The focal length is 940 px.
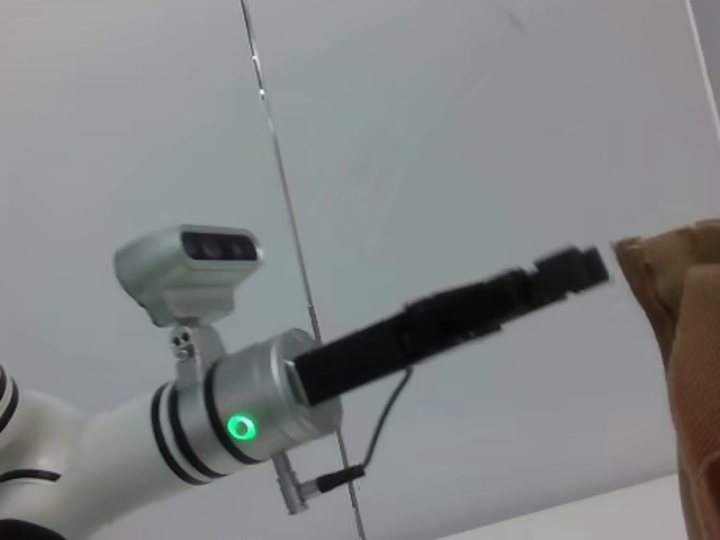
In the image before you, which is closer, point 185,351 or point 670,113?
point 185,351

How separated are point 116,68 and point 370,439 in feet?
1.28

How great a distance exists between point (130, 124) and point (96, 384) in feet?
0.73

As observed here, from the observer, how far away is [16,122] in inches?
31.27

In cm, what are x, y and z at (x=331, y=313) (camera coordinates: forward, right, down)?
(83.0, -2.5, 3.8)

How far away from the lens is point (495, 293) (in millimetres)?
460

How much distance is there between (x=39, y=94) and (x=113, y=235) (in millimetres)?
136

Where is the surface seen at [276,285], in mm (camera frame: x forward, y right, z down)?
(824, -73, 14)

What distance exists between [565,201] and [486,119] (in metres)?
0.10

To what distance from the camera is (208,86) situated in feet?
2.69

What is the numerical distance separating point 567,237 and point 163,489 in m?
0.49

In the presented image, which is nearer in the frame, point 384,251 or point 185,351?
point 185,351

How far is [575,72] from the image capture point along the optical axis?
0.88m

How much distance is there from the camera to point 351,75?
842 mm

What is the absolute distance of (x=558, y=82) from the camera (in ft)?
2.86

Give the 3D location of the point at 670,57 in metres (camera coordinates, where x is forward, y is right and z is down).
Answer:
(0.892, 0.287, -0.198)

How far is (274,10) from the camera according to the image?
0.83m

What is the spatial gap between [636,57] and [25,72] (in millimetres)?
547

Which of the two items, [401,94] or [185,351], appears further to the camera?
[401,94]

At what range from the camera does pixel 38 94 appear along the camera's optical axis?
79.8 centimetres

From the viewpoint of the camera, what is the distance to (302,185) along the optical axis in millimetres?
832
